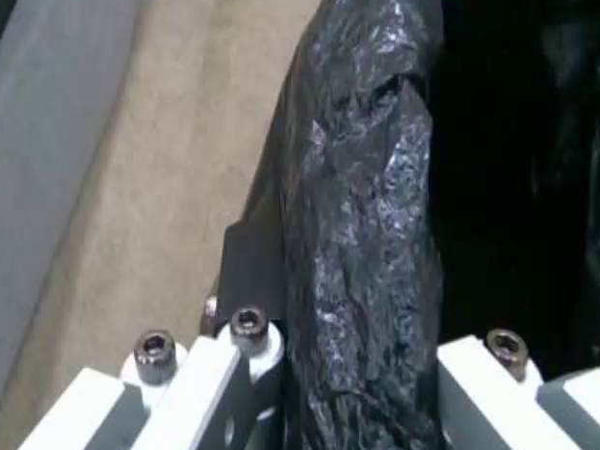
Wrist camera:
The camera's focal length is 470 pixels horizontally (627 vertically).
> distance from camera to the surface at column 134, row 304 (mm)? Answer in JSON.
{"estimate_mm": 535}
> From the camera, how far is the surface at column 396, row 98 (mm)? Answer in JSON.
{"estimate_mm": 110}
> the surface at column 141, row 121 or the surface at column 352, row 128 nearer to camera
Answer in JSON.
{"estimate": "surface at column 352, row 128"}
